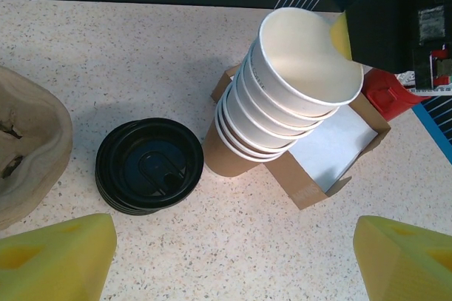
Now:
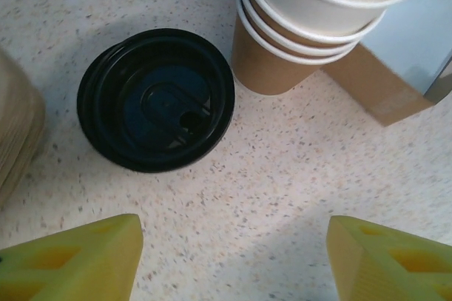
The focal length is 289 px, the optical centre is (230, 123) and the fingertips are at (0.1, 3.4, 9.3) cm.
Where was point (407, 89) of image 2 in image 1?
[312, 184]
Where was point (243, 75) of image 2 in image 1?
[209, 160]
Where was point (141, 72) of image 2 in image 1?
[143, 142]
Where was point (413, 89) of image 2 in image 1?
[317, 185]
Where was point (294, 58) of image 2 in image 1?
[244, 155]
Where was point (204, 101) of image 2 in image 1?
[181, 168]
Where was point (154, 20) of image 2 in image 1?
[151, 105]
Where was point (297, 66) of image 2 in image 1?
[245, 160]
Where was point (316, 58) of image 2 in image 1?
[257, 158]
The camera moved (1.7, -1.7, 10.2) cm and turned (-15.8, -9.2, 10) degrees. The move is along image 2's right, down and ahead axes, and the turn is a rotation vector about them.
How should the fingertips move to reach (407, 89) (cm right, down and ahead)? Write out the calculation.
In image 1: (312, 184)
Lens distortion: small
Without the rotation = (312, 184) rotated by (15.8, 9.2, -10) degrees = (366, 85)
Disparity in x = 366 − 407 = -41 px
Pixels from centre = 366 − 230 = 136 px
Depth = (focal length × move right − pixels from centre × move ahead) ÷ disparity = (289 × 1.7 − 136 × 10.2) ÷ (-41) = (491.3 − 1387.2) ÷ (-41) = -895.9 ÷ (-41) = 21.9 cm
Right of the camera ≈ 13.6 cm
Down from the camera ≈ -2.7 cm
Offset = (right, down, depth) − fingertips = (13.6, -2.7, 21.9) − (0.1, 3.4, 9.3) = (13.5, -6.1, 12.6) cm
Would closing now pinch that exact spot? no
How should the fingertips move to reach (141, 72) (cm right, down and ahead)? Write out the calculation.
In image 1: (143, 142)
Lens distortion: small
Without the rotation = (143, 142) rotated by (15.8, 9.2, -10) degrees = (188, 73)
Disparity in x = 188 − 141 = 47 px
Pixels from centre = 188 − 230 = -42 px
Depth = (focal length × move right − pixels from centre × move ahead) ÷ disparity = (289 × 1.7 − (-42) × 10.2) ÷ 47 = (491.3 − (-428.4)) ÷ 47 = 919.7 ÷ 47 = 19.6 cm
Right of the camera = (x − centre x) × depth ÷ focal length = (141 − 230) × 19.6 ÷ 289 = -6.0 cm
Down from the camera = (y − centre y) × depth ÷ focal length = (72 − 123) × 19.6 ÷ 289 = -3.5 cm
Offset = (right, down, depth) − fingertips = (-6.0, -3.5, 19.6) − (0.1, 3.4, 9.3) = (-6.1, -6.9, 10.3) cm
Would closing now pinch that exact spot? no
